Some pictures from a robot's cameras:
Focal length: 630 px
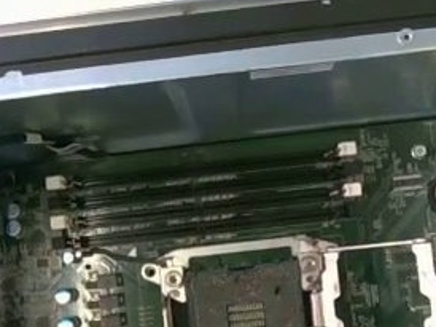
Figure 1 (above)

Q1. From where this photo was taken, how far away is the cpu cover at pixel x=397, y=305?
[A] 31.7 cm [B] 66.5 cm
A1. A

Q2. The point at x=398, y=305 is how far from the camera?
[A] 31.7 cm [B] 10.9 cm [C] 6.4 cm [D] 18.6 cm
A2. A

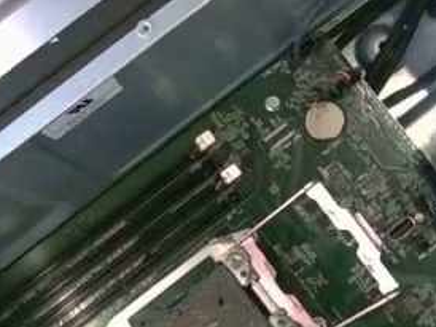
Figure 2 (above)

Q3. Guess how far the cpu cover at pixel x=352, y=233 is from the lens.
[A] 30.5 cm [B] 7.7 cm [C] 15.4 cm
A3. A

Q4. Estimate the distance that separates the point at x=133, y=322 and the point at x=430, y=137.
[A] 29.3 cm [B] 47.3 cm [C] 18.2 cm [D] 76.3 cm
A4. C

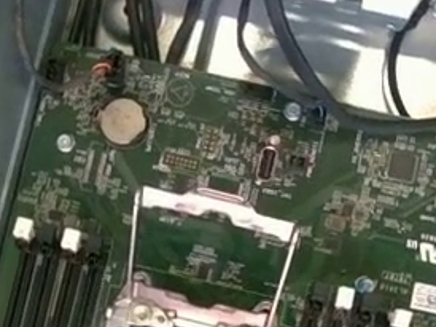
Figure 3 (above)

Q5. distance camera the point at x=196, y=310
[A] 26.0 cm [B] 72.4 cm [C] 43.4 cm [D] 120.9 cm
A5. A

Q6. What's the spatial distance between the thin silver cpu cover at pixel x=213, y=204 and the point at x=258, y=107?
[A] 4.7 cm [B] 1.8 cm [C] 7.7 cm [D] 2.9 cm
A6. A

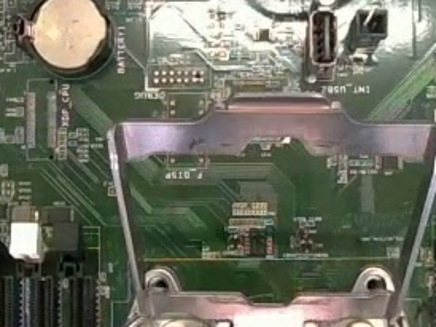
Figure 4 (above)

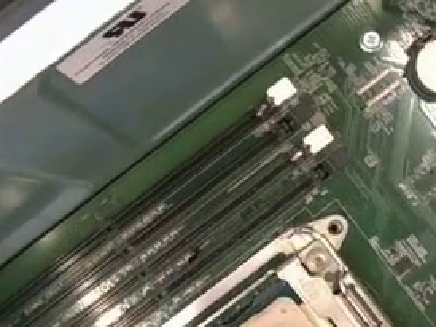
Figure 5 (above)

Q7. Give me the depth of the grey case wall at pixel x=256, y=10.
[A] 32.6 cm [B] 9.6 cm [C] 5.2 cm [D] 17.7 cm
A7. D

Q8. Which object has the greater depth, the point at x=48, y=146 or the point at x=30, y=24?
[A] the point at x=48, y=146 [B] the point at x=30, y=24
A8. A

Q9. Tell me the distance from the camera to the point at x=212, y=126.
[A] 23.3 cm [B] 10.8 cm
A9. A

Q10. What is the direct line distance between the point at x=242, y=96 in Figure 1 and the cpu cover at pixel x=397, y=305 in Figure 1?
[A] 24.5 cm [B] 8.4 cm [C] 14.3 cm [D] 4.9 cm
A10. C

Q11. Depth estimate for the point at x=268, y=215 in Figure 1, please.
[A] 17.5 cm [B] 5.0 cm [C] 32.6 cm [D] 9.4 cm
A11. C

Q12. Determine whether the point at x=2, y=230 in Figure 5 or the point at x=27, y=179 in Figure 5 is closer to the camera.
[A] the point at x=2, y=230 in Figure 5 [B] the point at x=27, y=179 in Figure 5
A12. B

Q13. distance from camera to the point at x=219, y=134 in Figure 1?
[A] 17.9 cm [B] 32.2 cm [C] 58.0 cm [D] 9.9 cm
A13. B

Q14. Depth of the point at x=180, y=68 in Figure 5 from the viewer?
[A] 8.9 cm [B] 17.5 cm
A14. B

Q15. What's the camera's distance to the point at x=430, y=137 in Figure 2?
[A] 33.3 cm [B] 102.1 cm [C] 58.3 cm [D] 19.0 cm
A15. A

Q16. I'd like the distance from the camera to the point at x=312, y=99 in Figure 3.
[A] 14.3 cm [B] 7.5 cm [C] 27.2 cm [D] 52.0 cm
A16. C

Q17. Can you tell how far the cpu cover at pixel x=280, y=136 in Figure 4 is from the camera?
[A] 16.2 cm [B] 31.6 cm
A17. A

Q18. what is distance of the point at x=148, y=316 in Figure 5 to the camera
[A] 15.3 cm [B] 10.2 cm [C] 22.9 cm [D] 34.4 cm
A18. C

